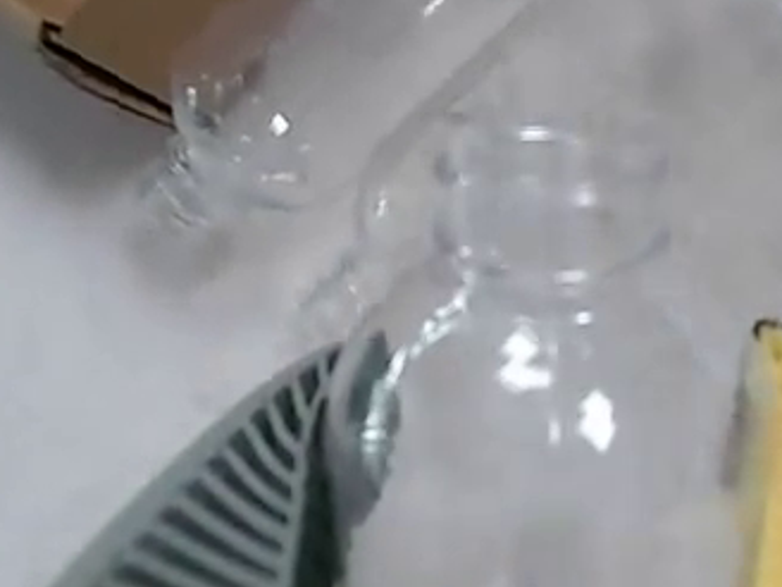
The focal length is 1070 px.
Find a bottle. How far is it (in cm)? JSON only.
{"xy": [544, 473], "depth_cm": 9.8}
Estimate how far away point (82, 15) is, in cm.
18.5
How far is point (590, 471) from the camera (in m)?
0.098
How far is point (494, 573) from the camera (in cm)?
9.7
